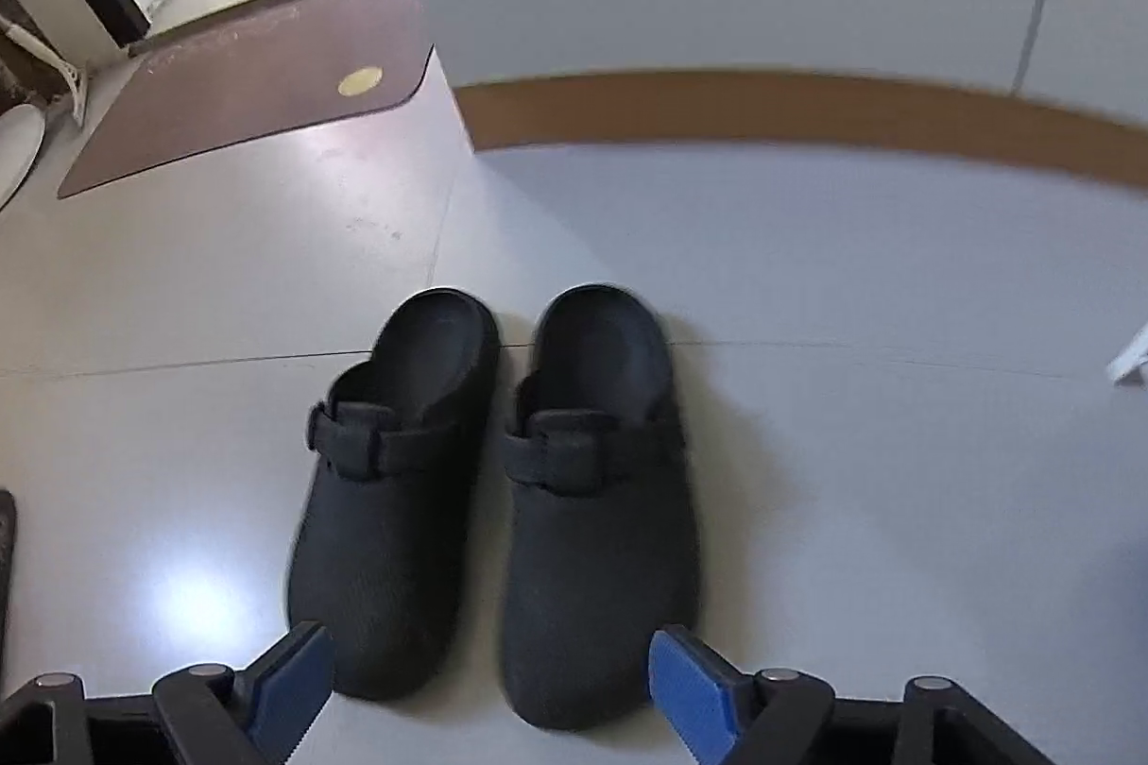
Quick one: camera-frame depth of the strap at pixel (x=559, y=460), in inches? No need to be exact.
roughly 14 inches
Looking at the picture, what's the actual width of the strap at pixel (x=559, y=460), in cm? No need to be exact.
roughly 3 centimetres
